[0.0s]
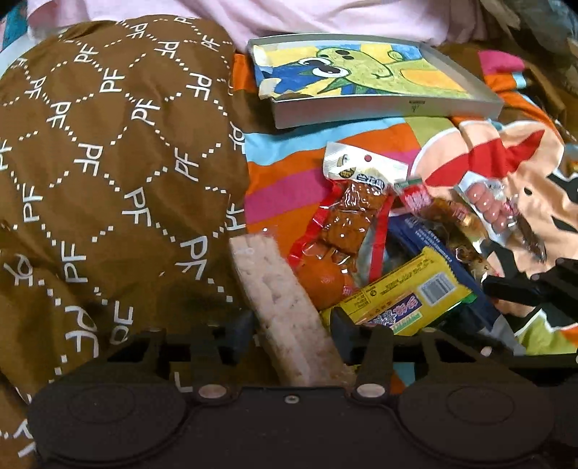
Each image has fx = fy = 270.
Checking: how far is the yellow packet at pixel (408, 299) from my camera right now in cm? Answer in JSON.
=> {"result_cm": 16.6}
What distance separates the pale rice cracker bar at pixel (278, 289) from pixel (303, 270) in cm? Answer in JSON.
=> {"result_cm": 2.6}
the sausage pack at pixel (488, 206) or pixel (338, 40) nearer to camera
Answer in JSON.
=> {"result": "sausage pack at pixel (488, 206)"}
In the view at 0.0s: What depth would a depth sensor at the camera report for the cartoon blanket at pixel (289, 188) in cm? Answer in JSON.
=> {"result_cm": 24.0}
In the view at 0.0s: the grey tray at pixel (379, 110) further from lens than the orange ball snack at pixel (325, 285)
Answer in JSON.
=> {"result": true}
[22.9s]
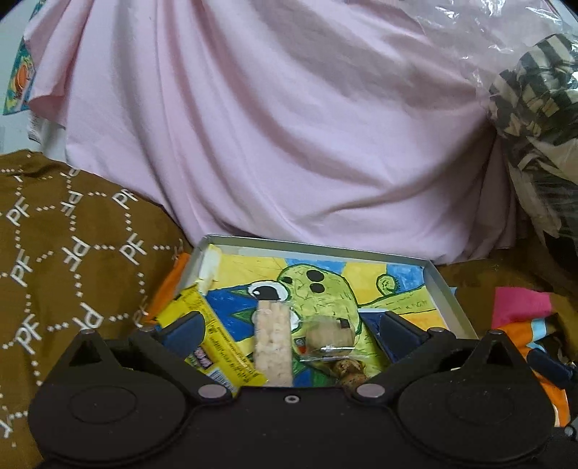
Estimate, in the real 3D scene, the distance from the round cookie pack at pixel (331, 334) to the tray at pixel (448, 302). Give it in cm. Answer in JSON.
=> {"result_cm": 19.7}
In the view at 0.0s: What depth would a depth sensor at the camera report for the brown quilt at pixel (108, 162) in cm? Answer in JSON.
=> {"result_cm": 19.2}
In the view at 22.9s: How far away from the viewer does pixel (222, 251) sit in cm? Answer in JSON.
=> {"result_cm": 38.0}
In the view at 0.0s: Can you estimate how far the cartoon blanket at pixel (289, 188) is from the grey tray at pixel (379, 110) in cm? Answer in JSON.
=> {"result_cm": 14.3}
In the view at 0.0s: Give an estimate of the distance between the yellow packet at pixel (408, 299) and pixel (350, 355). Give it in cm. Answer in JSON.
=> {"result_cm": 8.5}
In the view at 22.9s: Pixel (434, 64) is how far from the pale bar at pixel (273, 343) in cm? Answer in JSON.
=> {"result_cm": 49.6}
